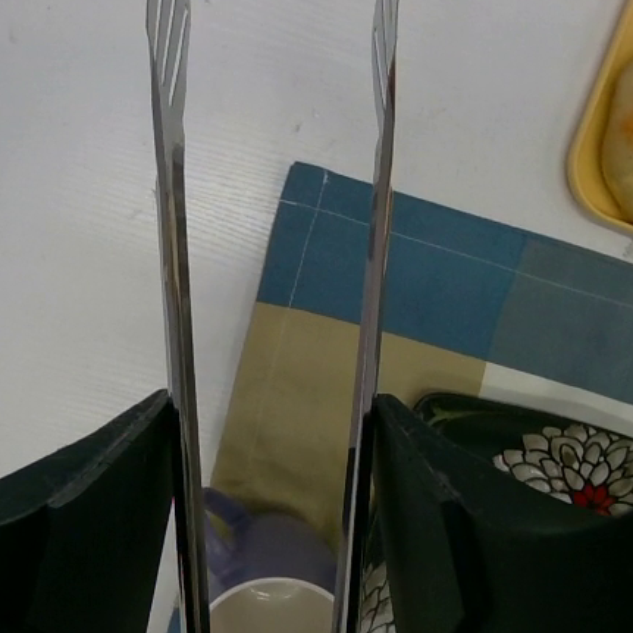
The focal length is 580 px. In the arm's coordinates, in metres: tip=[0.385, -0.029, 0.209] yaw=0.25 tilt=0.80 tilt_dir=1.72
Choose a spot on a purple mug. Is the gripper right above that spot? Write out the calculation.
Purple mug: at (272, 544)
Where the gripper would land: (257, 337)
Gap right in the image ≈ 0.007 m
Gap up in the image ≈ -0.100 m
Image right, in the arm's axes = (cos(yaw), sin(yaw)) = (cos(0.25), sin(0.25)) = (0.969, 0.247)
Image up, in the arm's axes = (-sin(yaw), cos(yaw)) = (-0.247, 0.969)
Move = gap right × image right + gap up × image up = 0.007 × (0.969, 0.247) + (-0.100) × (-0.247, 0.969) = (0.031, -0.095) m
Target = tip + move = (0.385, -0.029) + (0.031, -0.095) = (0.416, -0.124) m
Length of the move = √(0.031² + (-0.095)²) = 0.100 m
Lined up (within 0.02 m)? 0.100 ≥ 0.02, so no
